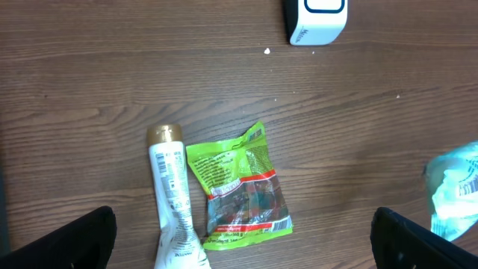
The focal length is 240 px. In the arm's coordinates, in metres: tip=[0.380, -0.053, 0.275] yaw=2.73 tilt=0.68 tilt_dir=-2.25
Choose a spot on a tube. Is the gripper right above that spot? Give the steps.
Tube: at (181, 254)
Going straight down, the gripper lands at: (201, 192)
Offset right in the image ≈ -0.025 m
Offset up in the image ≈ -0.075 m
Image right, in the arm's axes = (cos(yaw), sin(yaw)) = (cos(2.73), sin(2.73)) = (-0.916, 0.400)
Image up, in the arm's axes = (-sin(yaw), cos(yaw)) = (-0.400, -0.916)
Move = offset right × image right + offset up × image up = -0.025 × (-0.916, 0.400) + (-0.075) × (-0.400, -0.916) = (0.053, 0.059) m
Goal = tip + move = (0.380, -0.053) + (0.053, 0.059) = (0.433, 0.006) m
Length of the move = √(0.053² + 0.059²) = 0.079 m
Lined up (within 0.02 m)? 0.079 ≥ 0.02, so no
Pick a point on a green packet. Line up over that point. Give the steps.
Green packet: at (249, 220)
Going straight down, the gripper lands at: (201, 192)
Offset right in the image ≈ 0.066 m
Offset up in the image ≈ -0.037 m
Image right, in the arm's axes = (cos(yaw), sin(yaw)) = (cos(2.73), sin(2.73)) = (-0.916, 0.400)
Image up, in the arm's axes = (-sin(yaw), cos(yaw)) = (-0.400, -0.916)
Move = offset right × image right + offset up × image up = 0.066 × (-0.916, 0.400) + (-0.037) × (-0.400, -0.916) = (-0.046, 0.060) m
Goal = tip + move = (0.380, -0.053) + (-0.046, 0.060) = (0.334, 0.007) m
Length of the move = √((-0.046)² + 0.060²) = 0.076 m
Lined up already (within 0.02 m)? 0.076 ≥ 0.02, so no
